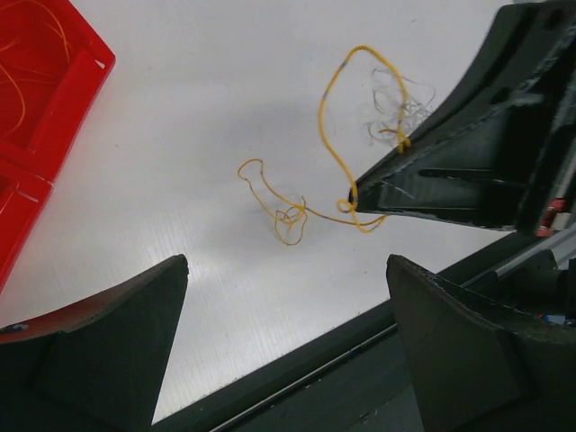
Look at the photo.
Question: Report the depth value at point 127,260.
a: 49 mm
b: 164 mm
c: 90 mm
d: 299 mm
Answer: d

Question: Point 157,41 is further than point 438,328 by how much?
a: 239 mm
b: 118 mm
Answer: a

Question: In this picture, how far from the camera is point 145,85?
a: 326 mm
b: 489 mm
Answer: a

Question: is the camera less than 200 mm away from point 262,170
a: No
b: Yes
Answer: a

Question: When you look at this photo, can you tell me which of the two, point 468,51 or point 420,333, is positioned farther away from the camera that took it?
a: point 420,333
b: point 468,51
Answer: b

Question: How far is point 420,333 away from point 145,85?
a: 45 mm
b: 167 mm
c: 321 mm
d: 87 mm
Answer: c

